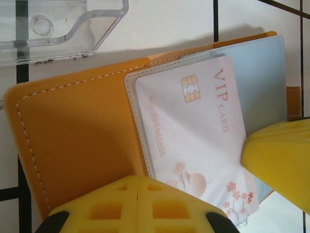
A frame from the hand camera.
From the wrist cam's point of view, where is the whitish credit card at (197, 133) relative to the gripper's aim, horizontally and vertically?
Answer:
2.8 centimeters to the right, 1.5 centimeters up
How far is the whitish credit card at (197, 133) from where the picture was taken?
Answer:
10.3 centimeters
